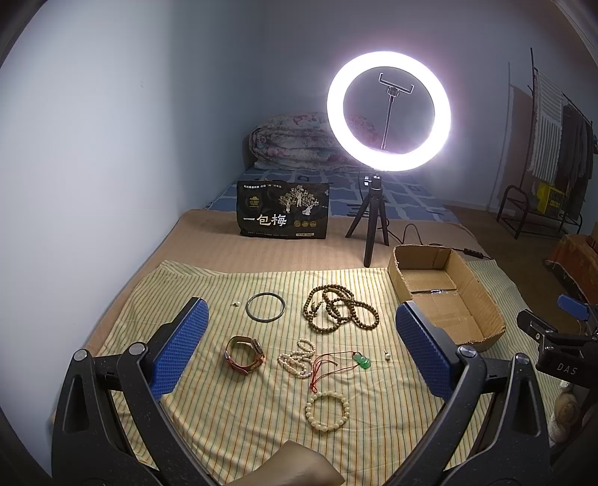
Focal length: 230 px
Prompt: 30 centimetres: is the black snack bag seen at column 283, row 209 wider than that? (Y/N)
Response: N

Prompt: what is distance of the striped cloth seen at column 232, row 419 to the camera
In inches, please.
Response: The depth of the striped cloth seen at column 232, row 419 is 8.6 inches.

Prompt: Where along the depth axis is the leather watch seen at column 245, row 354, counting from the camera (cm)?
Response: The distance between the lens and the leather watch seen at column 245, row 354 is 31.1 centimetres.

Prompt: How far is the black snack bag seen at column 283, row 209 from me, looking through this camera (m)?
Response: From the viewpoint of this photo, the black snack bag seen at column 283, row 209 is 0.578 metres away.

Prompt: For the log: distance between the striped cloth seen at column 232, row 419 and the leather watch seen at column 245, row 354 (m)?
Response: Measured in 3D, the distance from the striped cloth seen at column 232, row 419 to the leather watch seen at column 245, row 354 is 0.109 metres.

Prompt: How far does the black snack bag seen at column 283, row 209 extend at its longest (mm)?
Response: At full length, the black snack bag seen at column 283, row 209 measures close to 237 millimetres.

